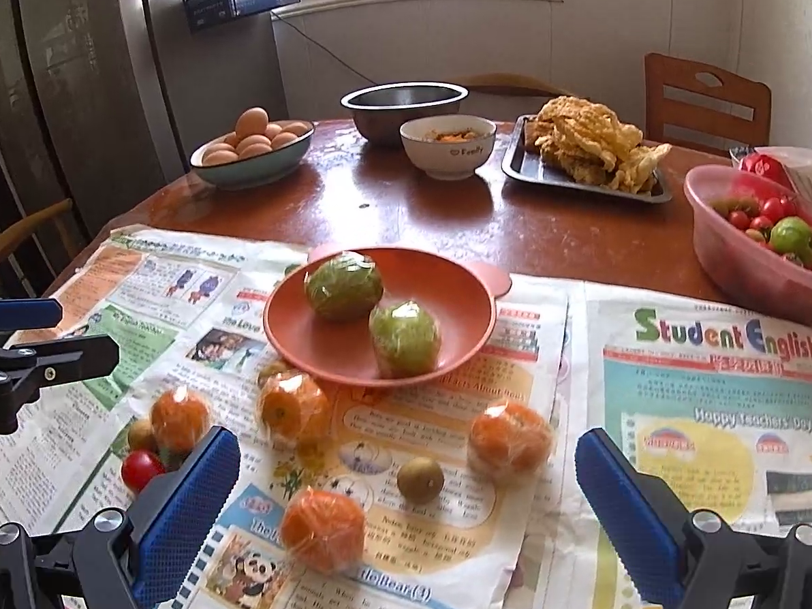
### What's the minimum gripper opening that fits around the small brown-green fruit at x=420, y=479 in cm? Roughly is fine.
Something like 2 cm.

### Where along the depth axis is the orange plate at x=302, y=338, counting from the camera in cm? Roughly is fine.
I'd estimate 29 cm.

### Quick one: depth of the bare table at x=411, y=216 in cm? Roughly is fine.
42 cm, roughly.

